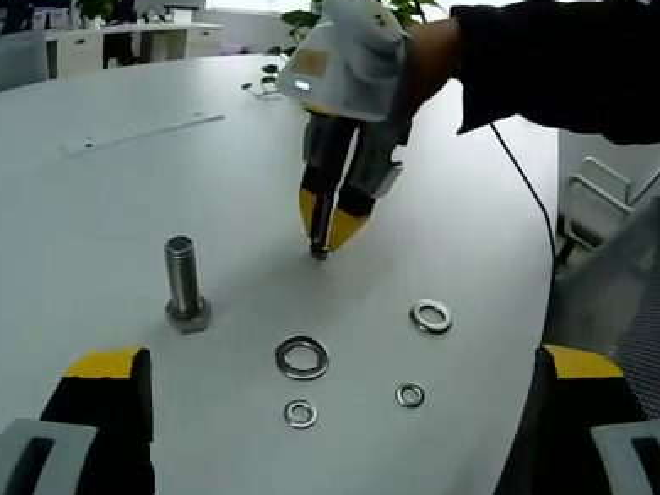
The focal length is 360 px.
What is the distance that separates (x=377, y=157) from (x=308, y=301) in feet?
0.401

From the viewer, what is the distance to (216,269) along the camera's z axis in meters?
0.288

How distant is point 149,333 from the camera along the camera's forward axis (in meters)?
0.221

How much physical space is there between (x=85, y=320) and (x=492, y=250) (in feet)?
1.338

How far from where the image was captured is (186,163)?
1.414 ft

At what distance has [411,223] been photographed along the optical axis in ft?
1.325

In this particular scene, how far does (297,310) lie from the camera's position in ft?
0.888

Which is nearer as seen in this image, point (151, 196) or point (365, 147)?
point (365, 147)

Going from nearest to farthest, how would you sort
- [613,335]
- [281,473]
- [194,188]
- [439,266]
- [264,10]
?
[281,473] → [613,335] → [439,266] → [194,188] → [264,10]

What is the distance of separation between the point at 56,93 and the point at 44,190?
50.6 centimetres

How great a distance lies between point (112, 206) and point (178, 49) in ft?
10.168

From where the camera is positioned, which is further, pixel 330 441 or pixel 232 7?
pixel 232 7

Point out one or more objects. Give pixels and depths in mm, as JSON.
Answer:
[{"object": "large bolt", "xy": [183, 281], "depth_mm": 211}]

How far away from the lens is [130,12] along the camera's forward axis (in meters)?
2.403

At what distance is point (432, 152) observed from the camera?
63.0 cm

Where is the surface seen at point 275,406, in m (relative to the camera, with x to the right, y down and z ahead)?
(-0.032, 0.098, 0.202)

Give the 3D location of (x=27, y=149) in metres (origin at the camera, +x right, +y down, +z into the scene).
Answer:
(-0.457, -0.127, 0.380)

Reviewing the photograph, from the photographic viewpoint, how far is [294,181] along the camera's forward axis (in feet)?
1.440
